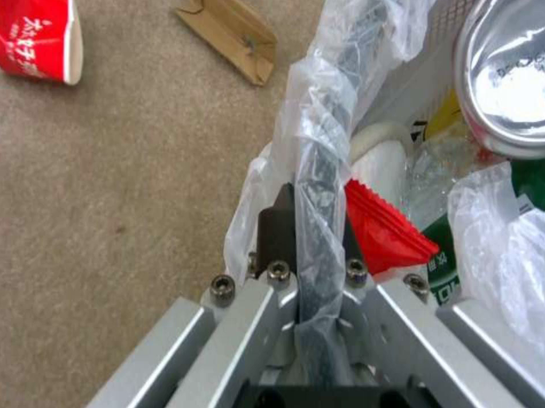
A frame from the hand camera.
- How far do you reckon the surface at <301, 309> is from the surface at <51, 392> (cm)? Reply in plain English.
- Best guess: 32.3 cm.
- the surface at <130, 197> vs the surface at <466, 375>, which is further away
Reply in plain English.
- Farther: the surface at <130, 197>
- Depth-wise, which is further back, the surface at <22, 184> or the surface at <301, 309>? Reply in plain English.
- I think the surface at <22, 184>.
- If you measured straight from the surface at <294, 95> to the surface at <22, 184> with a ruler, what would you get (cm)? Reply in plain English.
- Roughly 40.1 cm in a straight line.
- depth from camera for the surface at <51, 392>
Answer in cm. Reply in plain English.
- 28.2 cm from the camera.
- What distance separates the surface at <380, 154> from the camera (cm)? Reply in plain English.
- The depth is 15.4 cm.
